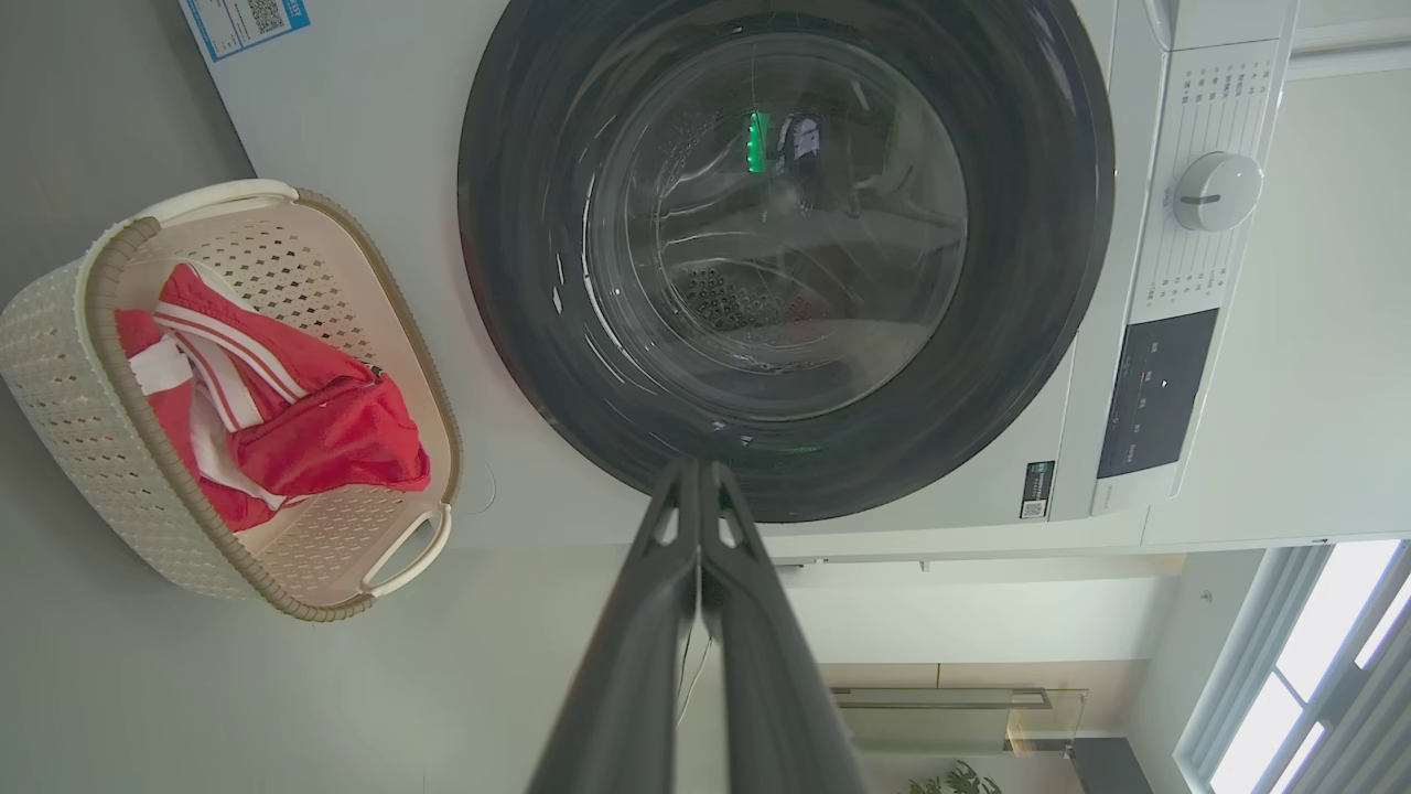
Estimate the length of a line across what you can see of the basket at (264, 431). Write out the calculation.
True span ~ 27.9 cm
Endpoints: (130, 220), (373, 602)
Apparent span = sqrt((373 - 130)**2 + (602 - 220)**2) = 453 px
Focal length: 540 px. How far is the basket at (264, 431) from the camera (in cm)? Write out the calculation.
Depth = focal length * true span / apparent span = 540 * 27.9 / 453 = 33.3 cm
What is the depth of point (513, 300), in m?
0.415
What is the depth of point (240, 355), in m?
0.348
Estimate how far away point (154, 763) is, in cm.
35.0
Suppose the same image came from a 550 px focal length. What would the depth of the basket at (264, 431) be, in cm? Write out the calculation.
Depth = focal length * true span / apparent span = 550 * 27.9 / 453 = 33.9 cm
